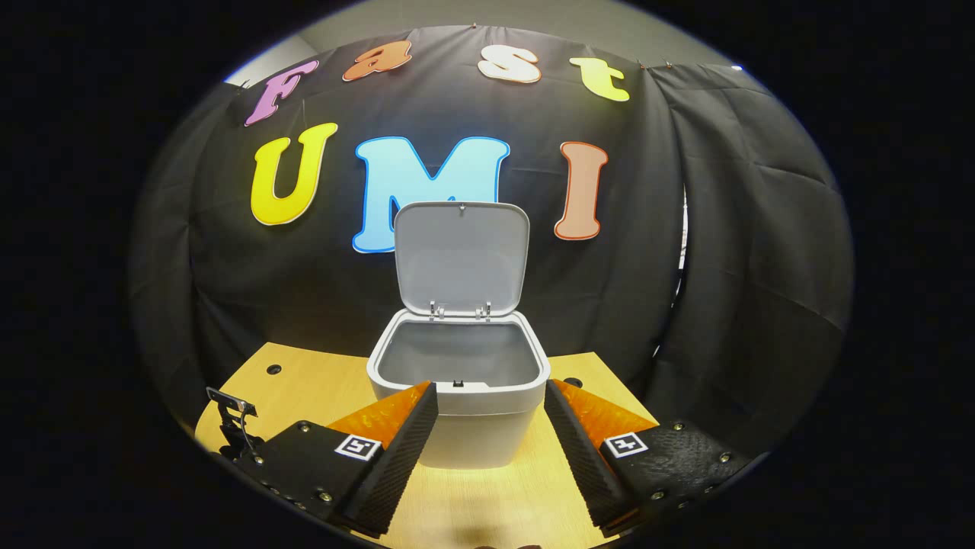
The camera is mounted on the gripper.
1. To bring the pale grey bin at pixel (x=458, y=340) over to the white bin lid, does the robot need to move it down or up in the image? Answer in JSON.
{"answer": "up"}
2. Does the white bin lid come in wider than 9.6 centimetres? Answer in JSON.
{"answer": true}
